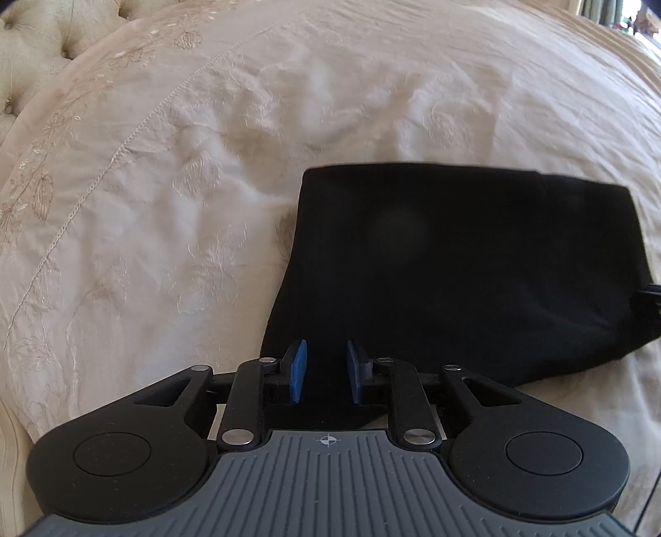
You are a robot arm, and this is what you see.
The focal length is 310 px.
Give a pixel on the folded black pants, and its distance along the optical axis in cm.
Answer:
column 454, row 269, 16.9 cm
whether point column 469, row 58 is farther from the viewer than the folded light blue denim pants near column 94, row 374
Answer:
I'd need a view that shows the folded light blue denim pants, and this one doesn't.
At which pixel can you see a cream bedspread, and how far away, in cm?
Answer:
column 165, row 186, 23.8 cm
